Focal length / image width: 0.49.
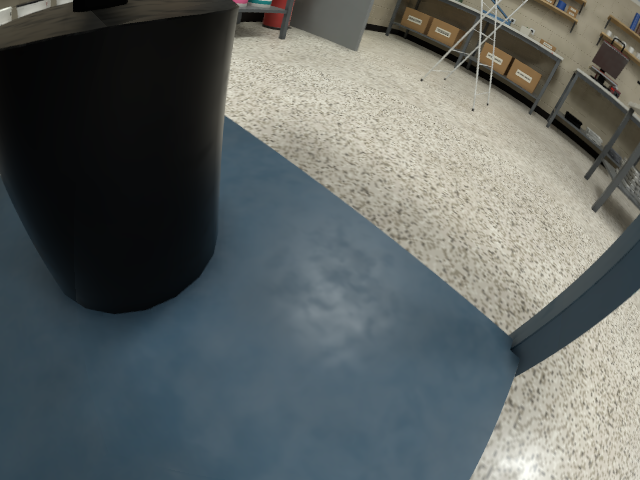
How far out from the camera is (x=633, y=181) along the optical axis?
54.68 inches

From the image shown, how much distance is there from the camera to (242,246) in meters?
0.390

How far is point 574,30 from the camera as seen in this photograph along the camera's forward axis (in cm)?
256.6

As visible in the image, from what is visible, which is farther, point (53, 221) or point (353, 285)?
point (353, 285)

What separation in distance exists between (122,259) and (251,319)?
0.151 meters

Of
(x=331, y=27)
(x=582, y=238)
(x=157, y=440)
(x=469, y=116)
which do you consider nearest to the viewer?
(x=157, y=440)

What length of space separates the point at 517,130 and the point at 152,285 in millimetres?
2829

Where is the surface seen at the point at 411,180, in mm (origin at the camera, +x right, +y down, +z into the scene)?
(319, -208, 1050)

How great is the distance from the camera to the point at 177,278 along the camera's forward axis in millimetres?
301

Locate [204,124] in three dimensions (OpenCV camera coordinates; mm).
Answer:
(-90, -90, 221)

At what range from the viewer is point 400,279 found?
16.50 inches

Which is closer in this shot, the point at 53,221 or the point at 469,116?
the point at 53,221

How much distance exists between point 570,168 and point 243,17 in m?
3.268

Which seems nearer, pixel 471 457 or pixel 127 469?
pixel 127 469

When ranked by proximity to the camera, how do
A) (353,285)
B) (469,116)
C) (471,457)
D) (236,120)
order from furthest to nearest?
1. (469,116)
2. (236,120)
3. (353,285)
4. (471,457)

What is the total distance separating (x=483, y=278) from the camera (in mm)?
806

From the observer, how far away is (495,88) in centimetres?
355.7

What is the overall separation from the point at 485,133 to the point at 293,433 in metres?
2.050

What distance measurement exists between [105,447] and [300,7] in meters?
3.282

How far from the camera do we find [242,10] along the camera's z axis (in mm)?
1669

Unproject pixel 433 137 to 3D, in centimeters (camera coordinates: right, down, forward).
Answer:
(55.0, -49.7, 139.7)

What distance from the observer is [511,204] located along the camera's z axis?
46.21 inches

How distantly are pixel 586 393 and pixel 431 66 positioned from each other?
132.11 inches
